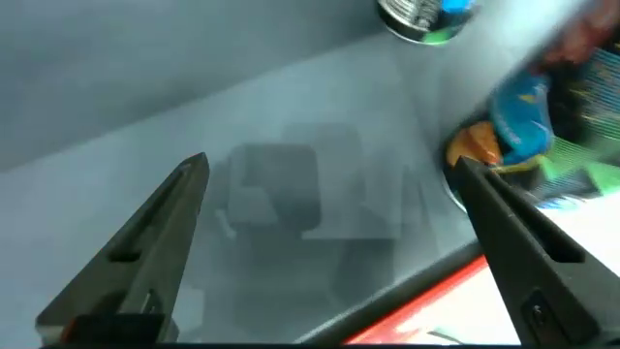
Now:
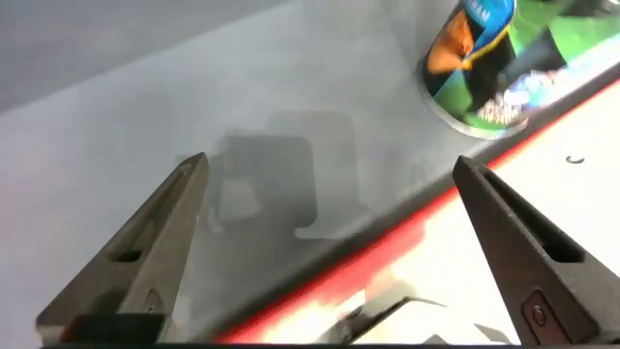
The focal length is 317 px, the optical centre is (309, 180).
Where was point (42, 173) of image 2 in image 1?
[76, 222]
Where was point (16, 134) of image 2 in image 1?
[55, 180]
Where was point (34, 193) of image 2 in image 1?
[67, 243]
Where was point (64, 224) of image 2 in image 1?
hidden
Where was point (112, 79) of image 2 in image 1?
[149, 127]
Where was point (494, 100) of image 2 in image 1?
moved
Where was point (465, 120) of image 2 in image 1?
hidden
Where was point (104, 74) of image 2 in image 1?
[141, 121]
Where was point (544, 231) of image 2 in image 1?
on the gripper
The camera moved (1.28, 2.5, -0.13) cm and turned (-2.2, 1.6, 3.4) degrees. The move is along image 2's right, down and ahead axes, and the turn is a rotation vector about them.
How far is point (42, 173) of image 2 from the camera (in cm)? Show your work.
Same point in image 1: (76, 222)
Lens distortion: small
With the camera's turn undone = (76, 222) rotated by (2.2, -1.6, -3.4) degrees = (66, 225)
Disparity in y = 225 - 173 = 52 px
Pixels from centre = 225 - 180 = 45 px
Depth = (focal length * move down - pixels from centre * move ahead) / disparity = (317 * 2.5 - 45 * (-0.13)) / 52 = (792.5 - (-5.85)) / 52 = 798.35 / 52 = 15.4 cm
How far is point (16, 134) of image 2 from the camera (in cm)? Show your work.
Same point in image 1: (55, 180)
Lens distortion: small
With the camera's turn undone = (55, 180) rotated by (2.2, -1.6, -3.4) degrees = (40, 183)
Disparity in y = 183 - 134 = 49 px
Pixels from centre = 183 - 180 = 3 px
Depth = (focal length * move down - pixels from centre * move ahead) / disparity = (317 * 2.5 - 3 * (-0.13)) / 49 = (792.5 - (-0.39)) / 49 = 792.89 / 49 = 16.2 cm
